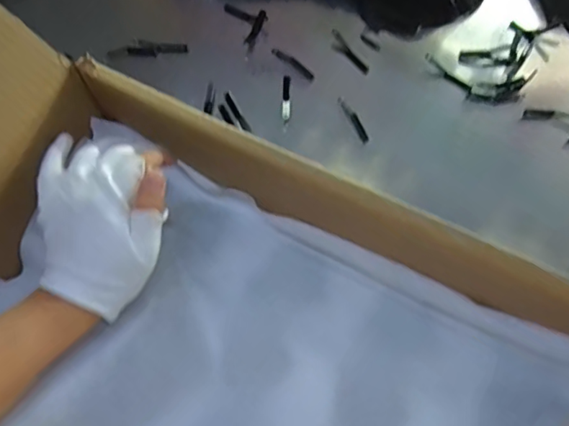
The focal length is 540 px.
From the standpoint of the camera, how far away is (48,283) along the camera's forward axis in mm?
381

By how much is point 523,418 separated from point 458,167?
0.711 feet

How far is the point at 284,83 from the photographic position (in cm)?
49.8

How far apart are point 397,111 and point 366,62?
58 millimetres

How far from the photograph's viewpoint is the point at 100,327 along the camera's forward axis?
1.284ft

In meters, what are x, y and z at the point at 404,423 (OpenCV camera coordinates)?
(0.092, 0.161, 0.410)

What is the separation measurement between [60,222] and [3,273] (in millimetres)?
111

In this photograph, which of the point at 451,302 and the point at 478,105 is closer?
the point at 451,302

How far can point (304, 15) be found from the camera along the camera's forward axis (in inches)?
20.79

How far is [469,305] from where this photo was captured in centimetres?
43.1

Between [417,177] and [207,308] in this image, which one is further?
[417,177]

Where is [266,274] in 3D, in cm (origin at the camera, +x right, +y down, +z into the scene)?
(-1.5, 5.2, 44.9)

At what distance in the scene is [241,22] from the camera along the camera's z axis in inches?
20.93

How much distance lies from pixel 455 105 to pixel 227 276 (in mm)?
261

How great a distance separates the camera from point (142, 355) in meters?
0.404

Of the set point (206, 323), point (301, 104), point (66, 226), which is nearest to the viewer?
point (66, 226)

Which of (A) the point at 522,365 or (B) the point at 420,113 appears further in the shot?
(B) the point at 420,113

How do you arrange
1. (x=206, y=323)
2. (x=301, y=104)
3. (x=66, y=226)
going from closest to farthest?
(x=66, y=226), (x=206, y=323), (x=301, y=104)

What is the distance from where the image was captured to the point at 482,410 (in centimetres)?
40.6

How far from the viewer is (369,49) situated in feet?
1.690

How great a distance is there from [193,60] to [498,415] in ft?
1.336

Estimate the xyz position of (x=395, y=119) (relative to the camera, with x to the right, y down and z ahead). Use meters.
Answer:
(0.102, -0.087, 0.495)

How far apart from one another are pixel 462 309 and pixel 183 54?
0.347 meters
